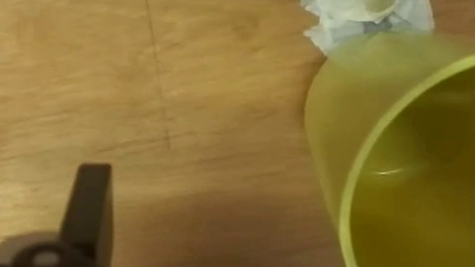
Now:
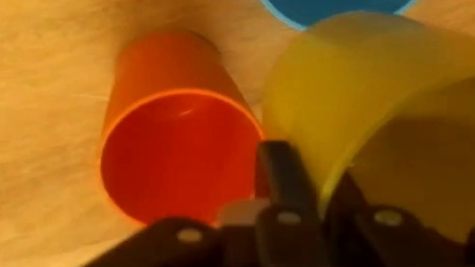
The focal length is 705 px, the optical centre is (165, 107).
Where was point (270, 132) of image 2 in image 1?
moved
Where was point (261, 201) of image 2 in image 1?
on the gripper
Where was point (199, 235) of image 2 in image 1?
on the gripper
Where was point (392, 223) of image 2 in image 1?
on the gripper
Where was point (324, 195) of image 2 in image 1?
on the gripper
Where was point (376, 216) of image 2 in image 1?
on the gripper
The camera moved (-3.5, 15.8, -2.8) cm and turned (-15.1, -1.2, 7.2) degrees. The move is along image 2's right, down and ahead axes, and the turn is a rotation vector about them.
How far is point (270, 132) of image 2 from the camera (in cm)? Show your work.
Match in image 1: it moved, so can't triangulate
Estimated depth ≈ 18.9 cm
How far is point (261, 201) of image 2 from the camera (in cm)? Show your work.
Match in image 1: it moves with the camera, so can't triangulate
Estimated depth ≈ 14.3 cm
